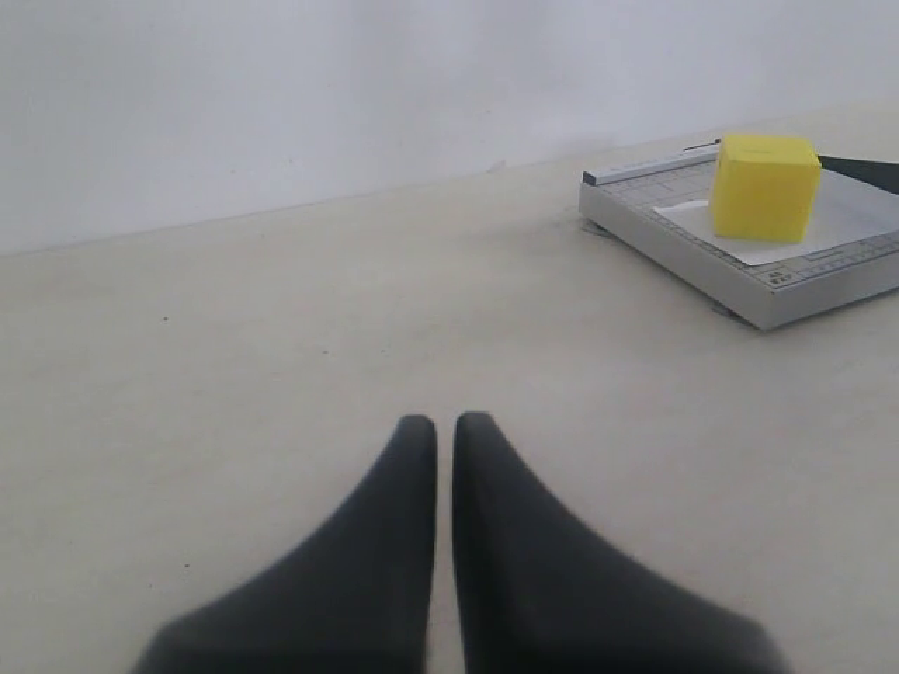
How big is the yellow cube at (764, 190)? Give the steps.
True span ≈ 8.0 cm
Endpoints: (761, 239), (769, 136)
Span in pixels = √((769 − 761)² + (239 − 136)²) = 103 px
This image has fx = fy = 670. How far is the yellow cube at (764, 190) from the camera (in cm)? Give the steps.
Depth = focal length × true span / span in pixels = 670 × 8.0 / 103 = 52.0 cm
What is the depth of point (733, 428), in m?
0.39
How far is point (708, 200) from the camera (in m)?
0.57
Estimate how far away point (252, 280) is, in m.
0.55
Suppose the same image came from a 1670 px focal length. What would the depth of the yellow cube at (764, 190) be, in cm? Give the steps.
Depth = focal length × true span / span in pixels = 1670 × 8.0 / 103 = 129.7 cm
